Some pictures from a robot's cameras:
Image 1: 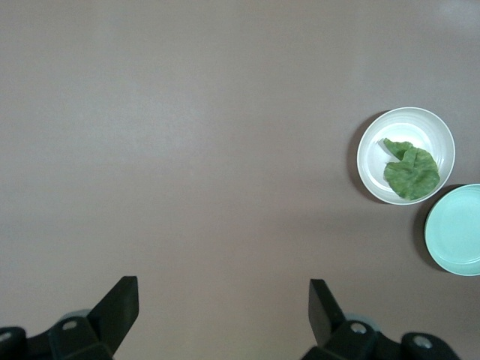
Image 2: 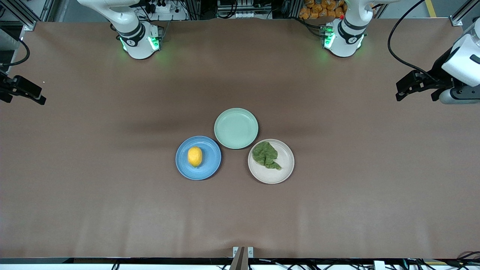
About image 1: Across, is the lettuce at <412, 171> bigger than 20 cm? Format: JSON {"value": false}
